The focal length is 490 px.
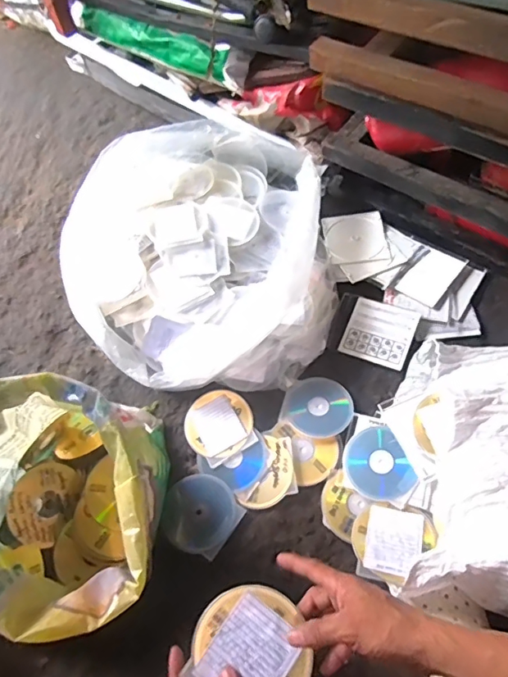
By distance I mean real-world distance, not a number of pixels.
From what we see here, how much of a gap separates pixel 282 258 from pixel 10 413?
1.750ft

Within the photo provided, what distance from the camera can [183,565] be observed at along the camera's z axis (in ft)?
2.44

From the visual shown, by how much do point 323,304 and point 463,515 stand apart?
17.00 inches

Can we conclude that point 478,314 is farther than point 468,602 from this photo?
Yes

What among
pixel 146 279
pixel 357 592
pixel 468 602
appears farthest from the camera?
pixel 146 279

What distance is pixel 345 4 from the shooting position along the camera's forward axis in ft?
2.36

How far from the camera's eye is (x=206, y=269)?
0.92 m

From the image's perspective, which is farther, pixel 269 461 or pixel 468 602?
pixel 269 461

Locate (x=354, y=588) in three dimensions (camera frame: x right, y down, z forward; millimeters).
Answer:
(96, 240, 466)

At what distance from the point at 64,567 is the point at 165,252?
559 millimetres

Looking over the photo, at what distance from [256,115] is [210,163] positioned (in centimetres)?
14.3

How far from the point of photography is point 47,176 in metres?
1.17

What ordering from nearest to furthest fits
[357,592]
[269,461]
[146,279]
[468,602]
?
[357,592] < [468,602] < [269,461] < [146,279]

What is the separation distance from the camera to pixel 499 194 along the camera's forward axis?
848 mm

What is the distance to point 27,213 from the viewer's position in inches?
43.93

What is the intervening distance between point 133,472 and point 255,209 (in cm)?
61.2

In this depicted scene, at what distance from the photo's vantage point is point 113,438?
23.21 inches

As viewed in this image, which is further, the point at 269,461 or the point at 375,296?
the point at 375,296

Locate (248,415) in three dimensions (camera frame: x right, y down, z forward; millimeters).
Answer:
(-9, 135, 844)

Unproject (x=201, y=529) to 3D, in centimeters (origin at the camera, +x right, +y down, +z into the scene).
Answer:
(-8.3, 30.4, 77.2)

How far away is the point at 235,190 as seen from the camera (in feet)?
3.35

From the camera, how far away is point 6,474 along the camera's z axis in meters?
0.79

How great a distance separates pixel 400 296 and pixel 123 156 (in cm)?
61.4
